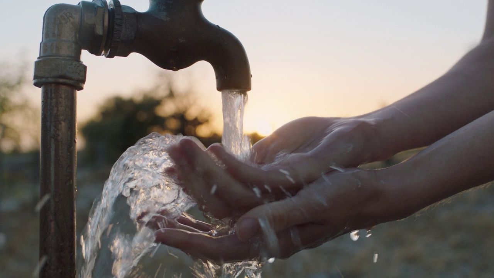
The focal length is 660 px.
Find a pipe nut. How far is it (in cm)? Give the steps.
Location: (60, 72)
Endpoints: (34, 70), (85, 74)
Size in pixels = sqrt((85 - 34)^2 + (74 - 70)^2) = 51 px
True size: about 3.7 cm
Depth = focal length * true size / size in pixels = 660 * 3.7 / 51 = 47.9 cm
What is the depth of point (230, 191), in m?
0.475
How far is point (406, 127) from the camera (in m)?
0.622
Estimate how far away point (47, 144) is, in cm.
46.9
